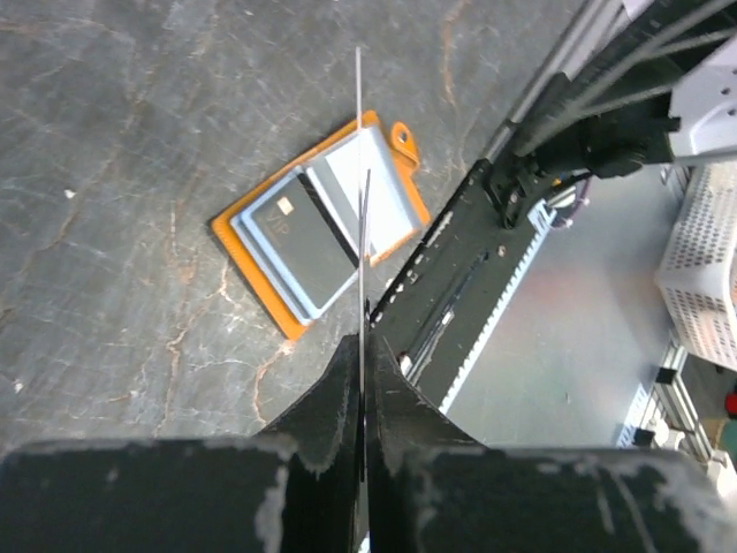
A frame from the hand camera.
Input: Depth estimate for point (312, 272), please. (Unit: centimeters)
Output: 36 cm
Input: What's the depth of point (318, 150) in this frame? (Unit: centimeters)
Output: 36 cm
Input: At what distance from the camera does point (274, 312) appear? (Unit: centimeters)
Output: 35 cm
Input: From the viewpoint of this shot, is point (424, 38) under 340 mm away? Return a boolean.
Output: false
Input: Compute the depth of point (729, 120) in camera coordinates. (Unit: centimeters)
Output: 39 cm
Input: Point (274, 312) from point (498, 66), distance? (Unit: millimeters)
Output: 351 mm
